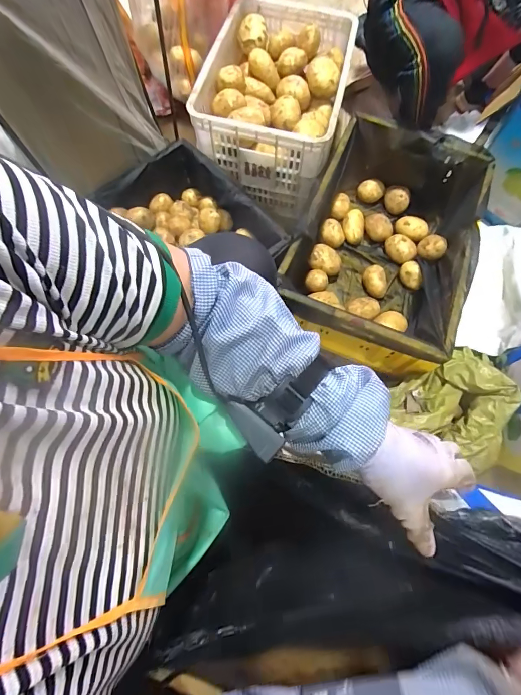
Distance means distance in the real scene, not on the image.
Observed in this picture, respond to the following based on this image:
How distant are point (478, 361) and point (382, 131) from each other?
65.3cm

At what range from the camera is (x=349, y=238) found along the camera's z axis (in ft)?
3.287

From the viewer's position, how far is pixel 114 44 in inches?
26.37

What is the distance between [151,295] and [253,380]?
0.420 ft

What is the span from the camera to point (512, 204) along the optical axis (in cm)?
95.7

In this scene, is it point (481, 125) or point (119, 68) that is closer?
point (119, 68)

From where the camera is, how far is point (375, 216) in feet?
3.225

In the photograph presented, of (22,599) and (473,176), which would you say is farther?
(473,176)

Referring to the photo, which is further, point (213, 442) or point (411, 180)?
point (411, 180)

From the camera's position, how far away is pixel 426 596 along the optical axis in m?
0.386

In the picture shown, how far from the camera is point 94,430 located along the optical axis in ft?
0.850

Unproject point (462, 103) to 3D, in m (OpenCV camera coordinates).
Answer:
(0.763, -0.923, 1.236)

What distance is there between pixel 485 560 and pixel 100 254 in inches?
16.91

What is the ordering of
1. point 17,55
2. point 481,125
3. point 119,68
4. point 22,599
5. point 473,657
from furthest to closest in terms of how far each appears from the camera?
1. point 481,125
2. point 119,68
3. point 17,55
4. point 473,657
5. point 22,599

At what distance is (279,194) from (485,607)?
37.19 inches

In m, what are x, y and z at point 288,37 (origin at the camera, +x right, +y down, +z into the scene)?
(0.082, -0.896, 0.953)

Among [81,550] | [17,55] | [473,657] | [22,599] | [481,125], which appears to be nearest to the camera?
[22,599]

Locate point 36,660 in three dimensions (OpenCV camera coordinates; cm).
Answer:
(-11.7, 16.4, 21.6)

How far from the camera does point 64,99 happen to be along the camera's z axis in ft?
2.007

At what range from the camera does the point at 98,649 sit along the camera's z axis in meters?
0.261

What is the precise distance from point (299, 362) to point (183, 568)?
290mm

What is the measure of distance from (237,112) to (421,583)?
0.989 metres

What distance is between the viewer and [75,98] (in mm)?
626
